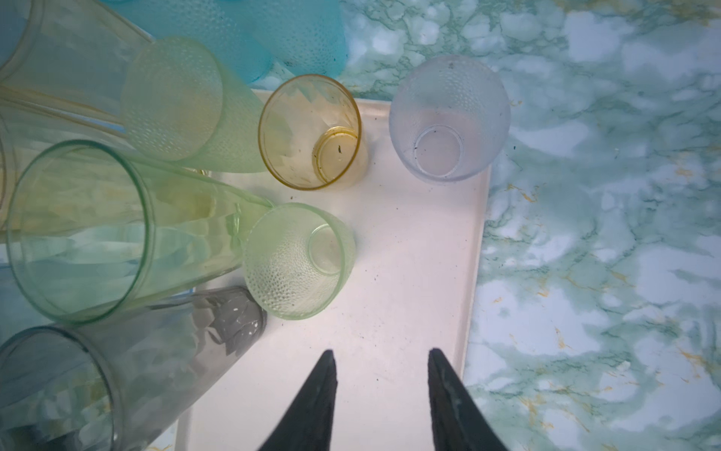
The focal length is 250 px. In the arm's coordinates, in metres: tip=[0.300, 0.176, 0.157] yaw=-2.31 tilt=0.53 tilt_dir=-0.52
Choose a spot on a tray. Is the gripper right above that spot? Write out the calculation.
Tray: at (399, 311)
Spot straight below the gripper: (396, 284)
Offset right in the picture: about 0.002 m
Offset up in the picture: about -0.023 m
Picture right, in the arm's axes = (cos(yaw), sin(yaw)) = (cos(-2.31), sin(-2.31)) = (-0.674, -0.739)
Picture up, in the arm's axes = (-sin(yaw), cos(yaw)) = (0.739, -0.674)
Move = offset right * picture right + offset up * picture up = 0.002 * (-0.674, -0.739) + (-0.023) * (0.739, -0.674) = (-0.018, 0.014) m
Goal = tip + move = (0.300, 0.176) + (-0.018, 0.014) = (0.282, 0.190) m
Length of the move = sqrt((-0.018)^2 + 0.014^2) = 0.023 m
Lined up (within 0.02 m)? 0.023 >= 0.02, so no
